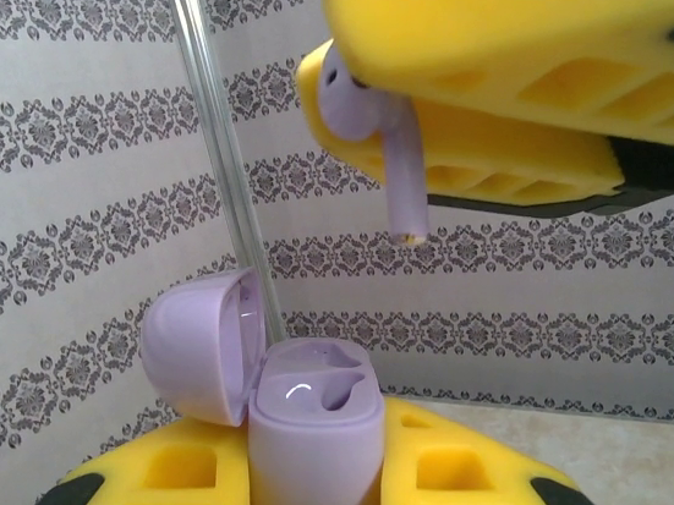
### Let me know the depth of the purple charging case at (310,423). (Unit: centimeters)
roughly 6.3 centimeters

### Let me know the depth of the purple earbud at (400,160). (Unit: centimeters)
roughly 7.4 centimeters

### Let me know the depth of point (289,236). (Unit: centimeters)
roughly 78.8 centimeters

### Let me know the depth of point (284,47). (Unit: centimeters)
roughly 67.8 centimeters

### Let me know the depth of point (226,417). (Unit: centimeters)
roughly 6.7 centimeters

### Let me know the depth of point (546,3). (Unit: centimeters)
roughly 5.2 centimeters

### Which of point (549,164) or point (327,297) is the shorter distance from the camera?
point (549,164)

### what depth is point (493,164) at
(Unit: centimeters)
roughly 8.4 centimeters

